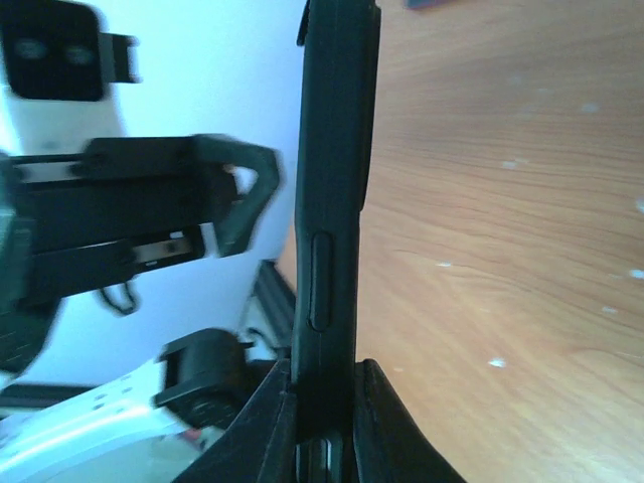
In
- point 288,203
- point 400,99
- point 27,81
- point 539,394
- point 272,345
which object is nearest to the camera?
point 27,81

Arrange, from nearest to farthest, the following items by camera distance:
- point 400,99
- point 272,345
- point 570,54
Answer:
point 570,54 < point 400,99 < point 272,345

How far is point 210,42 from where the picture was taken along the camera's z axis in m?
0.56

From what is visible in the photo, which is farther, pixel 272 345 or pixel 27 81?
pixel 272 345

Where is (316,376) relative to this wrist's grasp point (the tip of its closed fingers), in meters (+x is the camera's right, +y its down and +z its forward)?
(-0.002, -0.008, -0.026)

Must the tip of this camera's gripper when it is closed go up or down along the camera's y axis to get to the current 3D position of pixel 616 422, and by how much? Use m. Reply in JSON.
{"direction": "down", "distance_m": 0.050}

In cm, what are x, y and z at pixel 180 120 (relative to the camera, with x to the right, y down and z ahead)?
(-20.9, -17.7, 58.2)

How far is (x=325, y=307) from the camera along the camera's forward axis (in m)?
0.07

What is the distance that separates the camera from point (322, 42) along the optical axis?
0.06 m

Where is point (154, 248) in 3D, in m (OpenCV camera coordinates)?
(-0.087, 0.004, 0.204)

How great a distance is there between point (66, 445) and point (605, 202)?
1.519ft

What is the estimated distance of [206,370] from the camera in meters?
0.35

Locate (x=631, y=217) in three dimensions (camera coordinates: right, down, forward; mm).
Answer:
(149, -10, 188)

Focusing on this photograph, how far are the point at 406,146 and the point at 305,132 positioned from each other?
1.070 ft

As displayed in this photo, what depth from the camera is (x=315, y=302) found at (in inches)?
2.71

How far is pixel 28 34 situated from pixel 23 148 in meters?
0.05

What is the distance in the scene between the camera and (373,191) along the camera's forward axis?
41.0 cm

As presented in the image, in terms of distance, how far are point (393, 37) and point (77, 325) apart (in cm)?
62.9

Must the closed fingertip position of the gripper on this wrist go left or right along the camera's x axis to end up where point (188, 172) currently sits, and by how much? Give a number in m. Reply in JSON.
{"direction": "left", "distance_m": 0.072}

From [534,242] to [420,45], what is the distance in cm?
25.1

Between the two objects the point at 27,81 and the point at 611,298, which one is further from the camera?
the point at 611,298

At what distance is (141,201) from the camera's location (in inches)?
7.72

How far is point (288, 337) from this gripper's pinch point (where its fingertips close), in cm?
43.4

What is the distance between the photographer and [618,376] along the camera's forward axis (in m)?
0.18

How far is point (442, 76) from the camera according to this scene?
34.5cm

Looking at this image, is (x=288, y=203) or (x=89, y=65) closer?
(x=89, y=65)

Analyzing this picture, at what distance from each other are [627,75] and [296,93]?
49.1 cm
